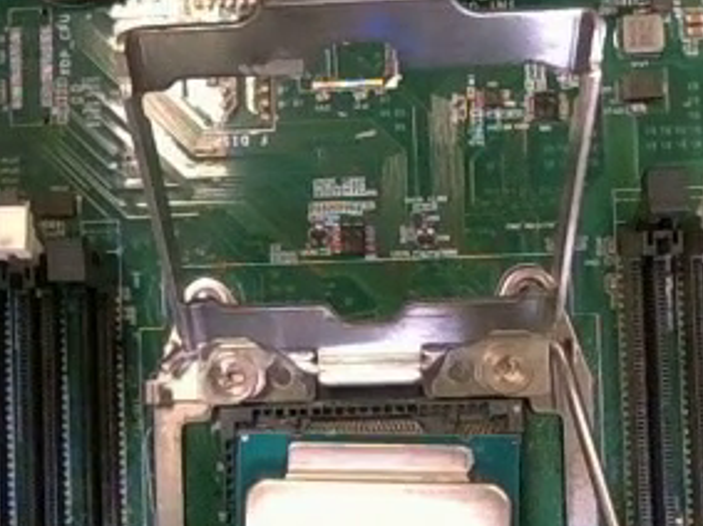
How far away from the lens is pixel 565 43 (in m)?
0.125

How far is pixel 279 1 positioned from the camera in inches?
4.72

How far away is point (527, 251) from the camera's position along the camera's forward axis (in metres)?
0.173

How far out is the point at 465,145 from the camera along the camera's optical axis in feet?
0.571

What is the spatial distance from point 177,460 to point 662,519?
8.4 centimetres

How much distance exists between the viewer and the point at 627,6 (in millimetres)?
175

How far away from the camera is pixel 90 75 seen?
17.6 centimetres

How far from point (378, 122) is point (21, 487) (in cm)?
9.1

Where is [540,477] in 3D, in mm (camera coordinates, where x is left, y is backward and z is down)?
(-32, -167, 37)

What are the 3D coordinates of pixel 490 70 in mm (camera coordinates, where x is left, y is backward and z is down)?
(-24, -175, -34)

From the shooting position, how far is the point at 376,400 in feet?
0.547

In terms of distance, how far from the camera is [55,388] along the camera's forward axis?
6.69 inches

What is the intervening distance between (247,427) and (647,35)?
0.097 metres

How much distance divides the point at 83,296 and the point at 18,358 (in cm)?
1.6

